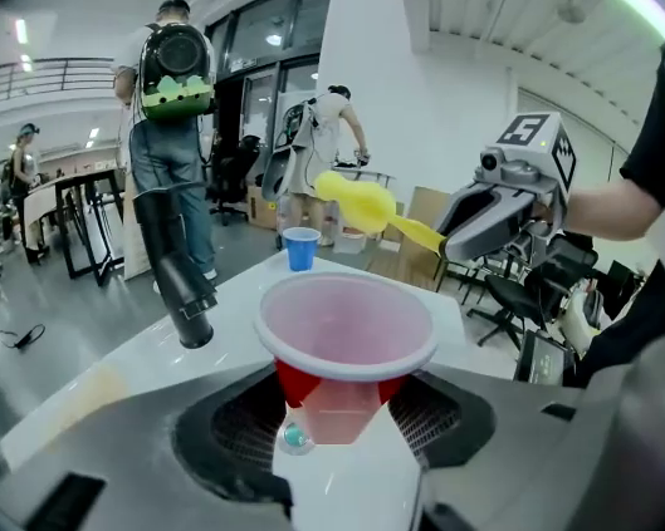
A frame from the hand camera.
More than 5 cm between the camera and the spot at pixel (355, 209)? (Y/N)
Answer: Y
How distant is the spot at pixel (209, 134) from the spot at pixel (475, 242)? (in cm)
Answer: Estimated: 475.5 cm.
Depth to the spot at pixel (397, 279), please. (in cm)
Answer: Around 168.1 cm.
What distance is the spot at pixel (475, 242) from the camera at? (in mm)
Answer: It's 141 mm away.
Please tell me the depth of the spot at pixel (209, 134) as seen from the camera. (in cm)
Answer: It's about 306.1 cm away.
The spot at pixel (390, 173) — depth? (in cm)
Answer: Looks like 212.6 cm.
